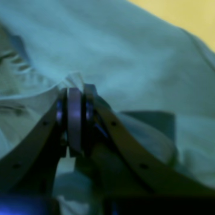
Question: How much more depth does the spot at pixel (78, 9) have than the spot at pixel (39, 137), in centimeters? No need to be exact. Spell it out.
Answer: Seven centimetres

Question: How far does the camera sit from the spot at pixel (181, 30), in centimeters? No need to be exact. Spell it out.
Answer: Fourteen centimetres

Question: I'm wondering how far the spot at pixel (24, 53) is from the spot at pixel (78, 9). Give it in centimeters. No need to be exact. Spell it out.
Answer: Six centimetres

